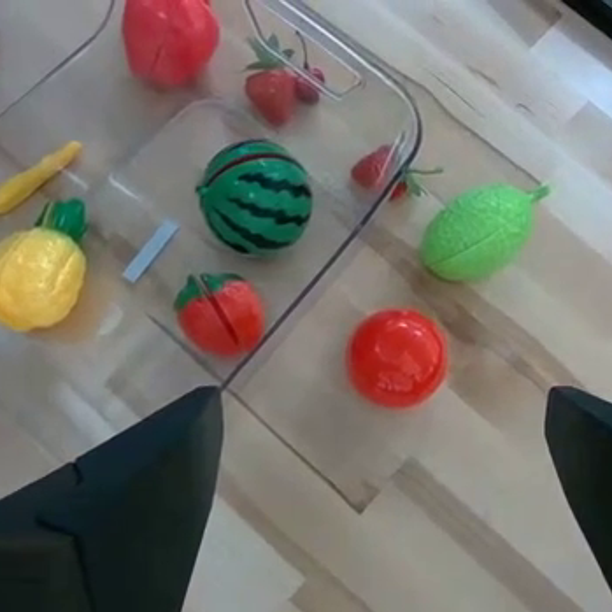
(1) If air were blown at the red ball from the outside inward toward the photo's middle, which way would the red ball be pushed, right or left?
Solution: left
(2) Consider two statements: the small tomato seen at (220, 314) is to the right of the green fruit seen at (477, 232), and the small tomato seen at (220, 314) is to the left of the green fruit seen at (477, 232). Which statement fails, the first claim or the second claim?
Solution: the first claim
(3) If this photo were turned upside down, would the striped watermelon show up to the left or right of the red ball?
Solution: right
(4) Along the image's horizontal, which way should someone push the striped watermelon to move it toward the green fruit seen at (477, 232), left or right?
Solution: right
